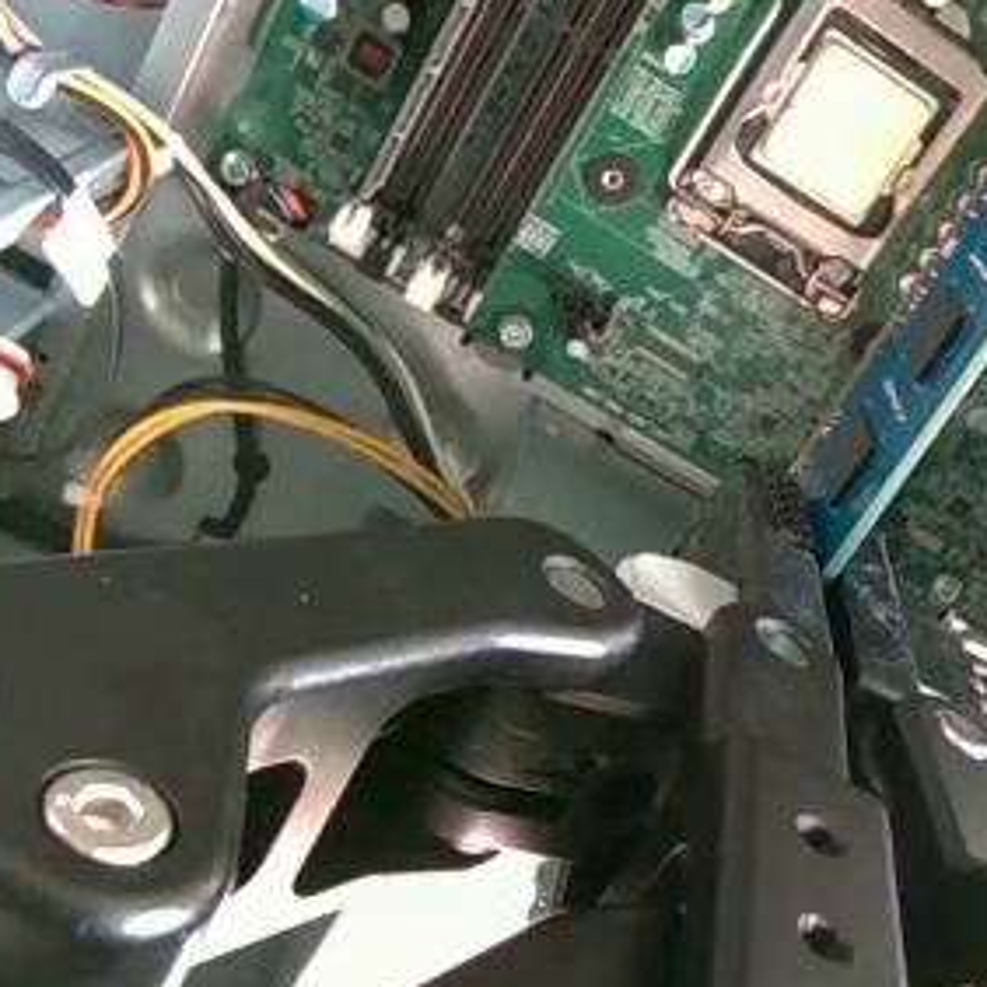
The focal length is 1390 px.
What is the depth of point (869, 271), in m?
0.326
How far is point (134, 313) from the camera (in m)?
0.339
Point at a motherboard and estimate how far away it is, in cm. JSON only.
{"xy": [673, 103], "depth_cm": 30.7}
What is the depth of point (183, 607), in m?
0.092
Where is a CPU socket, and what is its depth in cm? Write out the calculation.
Position in the image: (862, 92)
Opposite edges: (745, 56), (929, 178)
Size in the image = √((929 − 745)² + (178 − 56)²) = 221 px
Actual size ≈ 4.9 cm
Distance from the camera = focal length × actual size / size in the image = 1390 × 4.9 / 221 = 30.8 cm
